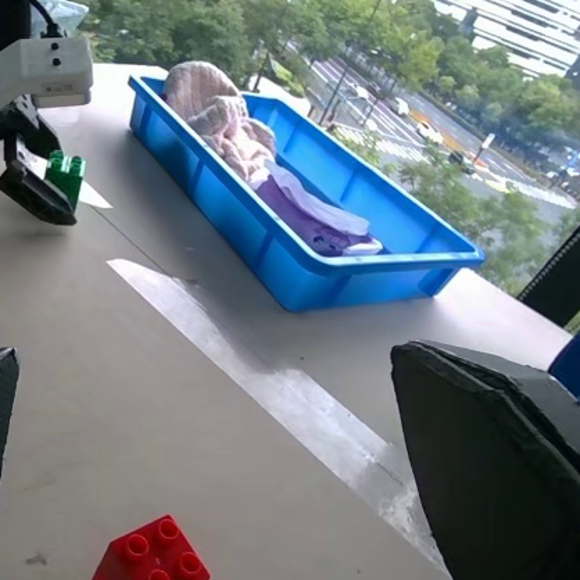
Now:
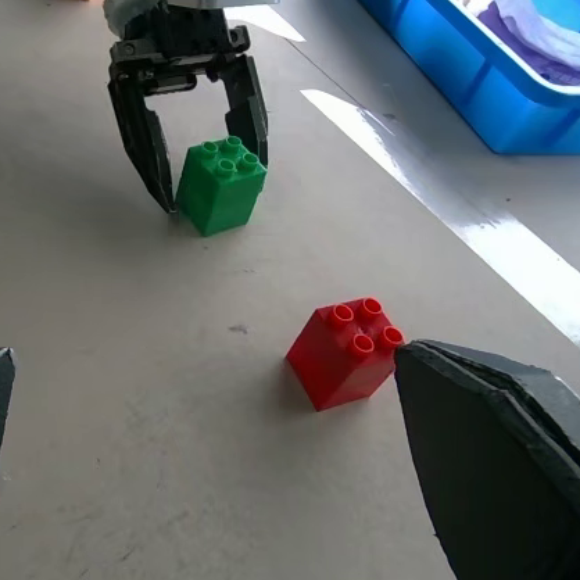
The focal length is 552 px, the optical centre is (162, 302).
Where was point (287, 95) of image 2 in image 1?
[94, 266]
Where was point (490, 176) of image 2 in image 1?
[284, 335]
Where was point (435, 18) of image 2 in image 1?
[223, 190]
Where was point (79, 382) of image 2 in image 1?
out of view
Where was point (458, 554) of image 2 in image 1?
on the gripper
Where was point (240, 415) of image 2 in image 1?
out of view
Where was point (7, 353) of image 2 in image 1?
on the gripper
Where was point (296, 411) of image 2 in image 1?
out of view
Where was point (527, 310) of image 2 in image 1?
[325, 477]
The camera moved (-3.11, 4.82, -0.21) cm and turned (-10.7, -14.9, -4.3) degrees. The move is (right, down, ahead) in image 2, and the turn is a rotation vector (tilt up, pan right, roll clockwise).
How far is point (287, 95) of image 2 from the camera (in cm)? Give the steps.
Match in image 1: (94, 266)
Lens distortion: small
Without the rotation = (94, 266) rotated by (10.7, 14.9, 4.3) degrees = (246, 160)
Disparity in y = 160 - 95 = 65 px
Pixels from centre = 160 - 302 = -142 px
Depth = (focal length * move down - pixels from centre * move ahead) / disparity = (552 * 4.82 - (-142) * (-0.21)) / 65 = (2660.64 - 29.82) / 65 = 2630.82 / 65 = 40.5 cm
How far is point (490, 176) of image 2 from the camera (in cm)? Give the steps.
Match in image 1: (284, 335)
Lens distortion: small
Without the rotation = (284, 335) rotated by (10.7, 14.9, 4.3) degrees = (450, 245)
Disparity in y = 245 - 176 = 69 px
Pixels from centre = 245 - 302 = -57 px
Depth = (focal length * move down - pixels from centre * move ahead) / disparity = (552 * 4.82 - (-57) * (-0.21)) / 69 = (2660.64 - 11.97) / 69 = 2648.67 / 69 = 38.4 cm
